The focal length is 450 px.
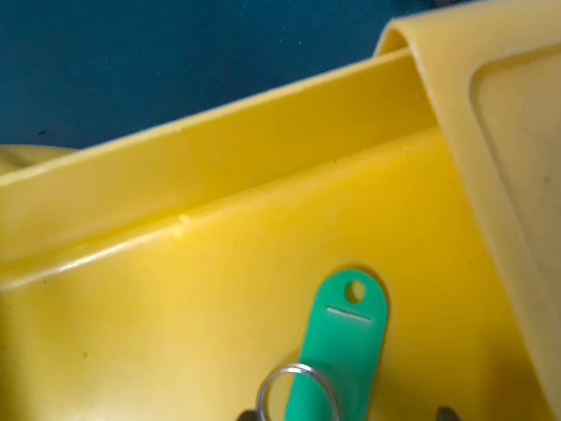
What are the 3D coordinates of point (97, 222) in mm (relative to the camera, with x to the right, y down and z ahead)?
(-47, 3, 125)

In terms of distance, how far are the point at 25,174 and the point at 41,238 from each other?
0.106 ft

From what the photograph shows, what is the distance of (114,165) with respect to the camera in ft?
0.332

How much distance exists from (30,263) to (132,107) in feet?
0.637

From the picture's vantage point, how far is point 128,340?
0.131m

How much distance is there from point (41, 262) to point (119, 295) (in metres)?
0.023

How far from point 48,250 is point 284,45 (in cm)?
24.0

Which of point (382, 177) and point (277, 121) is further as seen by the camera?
point (382, 177)

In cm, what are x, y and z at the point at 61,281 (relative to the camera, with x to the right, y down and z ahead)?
(-6.0, 1.8, 13.6)

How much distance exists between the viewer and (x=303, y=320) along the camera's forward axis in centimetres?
12.4

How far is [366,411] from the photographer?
0.121m

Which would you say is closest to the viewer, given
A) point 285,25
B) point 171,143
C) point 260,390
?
point 171,143

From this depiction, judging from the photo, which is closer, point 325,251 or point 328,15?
point 325,251

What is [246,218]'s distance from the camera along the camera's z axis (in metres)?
0.131

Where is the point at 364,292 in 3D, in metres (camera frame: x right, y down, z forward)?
(0.024, 0.021, 0.121)

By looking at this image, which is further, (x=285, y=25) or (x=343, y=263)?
(x=285, y=25)

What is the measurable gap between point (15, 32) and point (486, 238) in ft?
1.122

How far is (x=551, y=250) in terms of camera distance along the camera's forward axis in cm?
7.5

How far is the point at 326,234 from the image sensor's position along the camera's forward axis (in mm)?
128

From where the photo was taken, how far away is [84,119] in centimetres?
30.7

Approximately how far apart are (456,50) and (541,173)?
0.026 m

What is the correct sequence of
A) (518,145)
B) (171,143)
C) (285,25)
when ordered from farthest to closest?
(285,25) → (171,143) → (518,145)

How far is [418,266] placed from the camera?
0.125 metres
